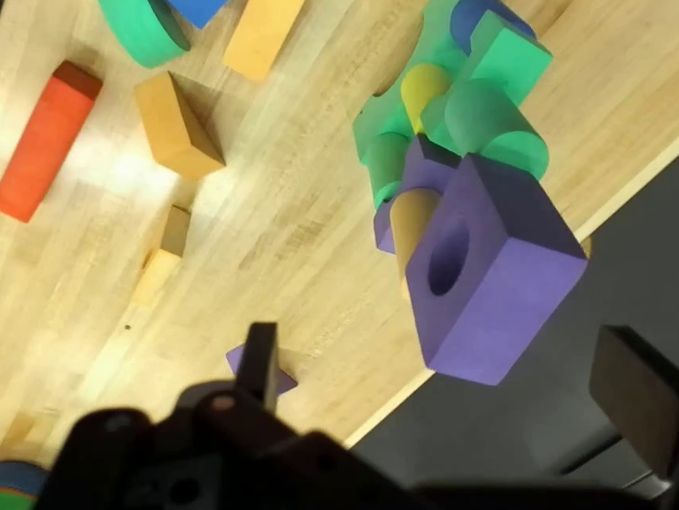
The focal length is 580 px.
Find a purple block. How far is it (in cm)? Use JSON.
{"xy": [498, 263], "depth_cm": 22.4}
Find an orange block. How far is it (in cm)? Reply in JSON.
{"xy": [66, 101], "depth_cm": 48.0}
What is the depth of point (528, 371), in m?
2.391
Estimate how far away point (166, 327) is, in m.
0.689
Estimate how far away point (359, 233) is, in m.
0.623
